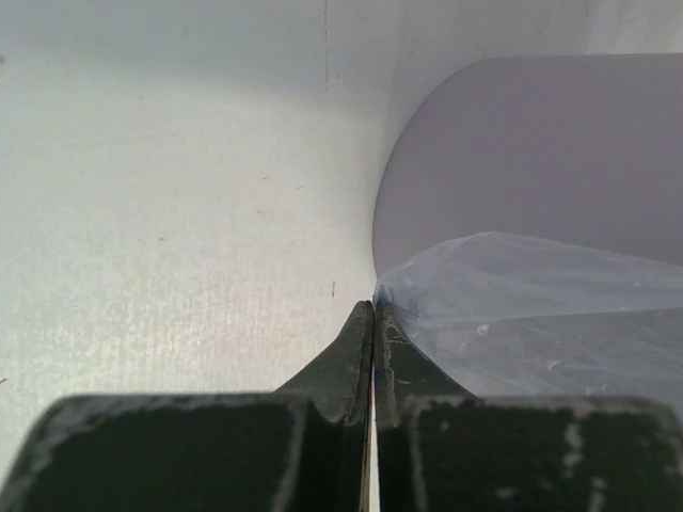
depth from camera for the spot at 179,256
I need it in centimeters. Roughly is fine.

21 centimeters

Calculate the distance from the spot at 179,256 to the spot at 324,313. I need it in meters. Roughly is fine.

0.09 meters

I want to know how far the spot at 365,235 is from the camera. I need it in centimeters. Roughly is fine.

27 centimeters

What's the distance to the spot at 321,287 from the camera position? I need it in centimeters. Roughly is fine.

26 centimeters

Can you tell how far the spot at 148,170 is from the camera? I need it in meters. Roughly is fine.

0.19 meters

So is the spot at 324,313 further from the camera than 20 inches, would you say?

no

